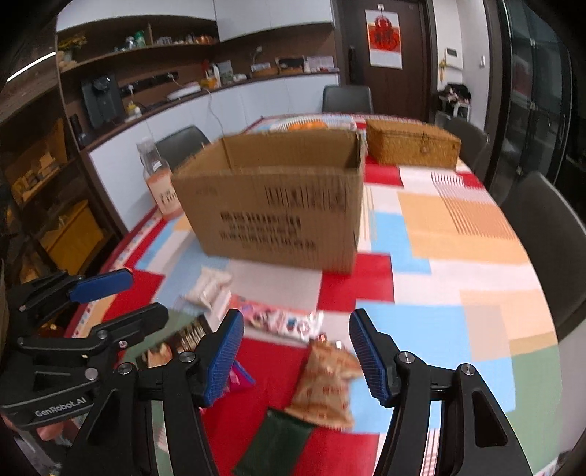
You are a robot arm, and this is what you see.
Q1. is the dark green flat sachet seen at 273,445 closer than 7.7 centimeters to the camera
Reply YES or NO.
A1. NO

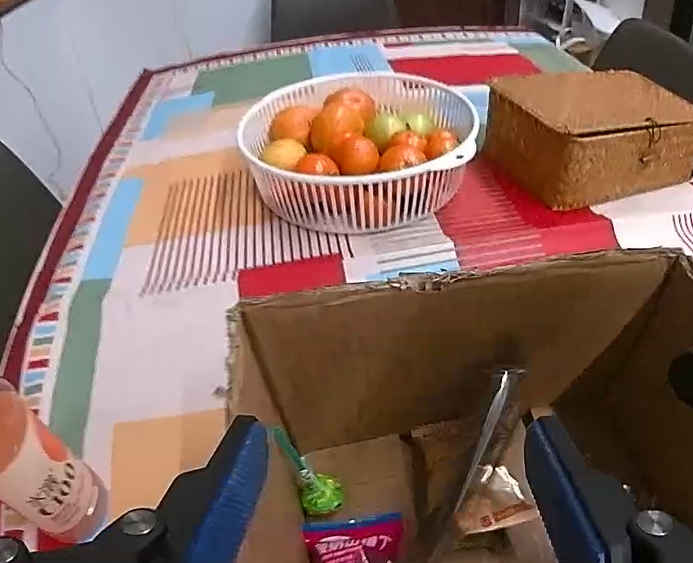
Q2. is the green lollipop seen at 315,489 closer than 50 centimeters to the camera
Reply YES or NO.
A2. YES

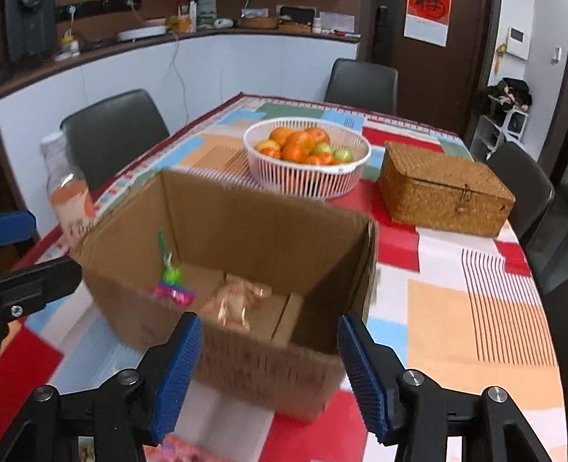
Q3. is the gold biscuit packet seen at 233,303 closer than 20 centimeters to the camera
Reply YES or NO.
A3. NO

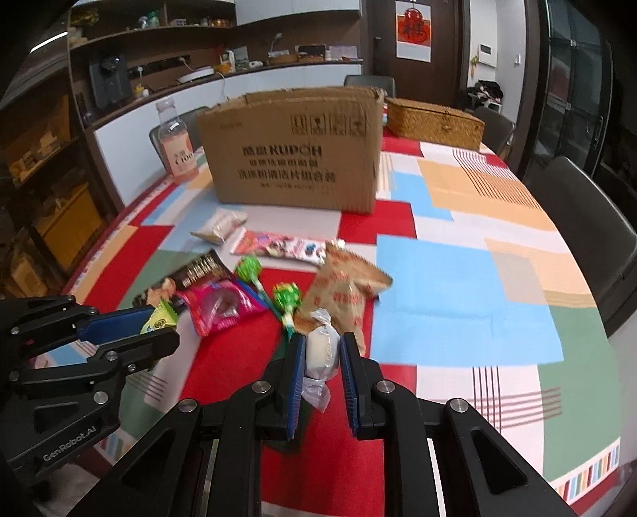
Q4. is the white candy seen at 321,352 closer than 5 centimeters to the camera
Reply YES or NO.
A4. NO

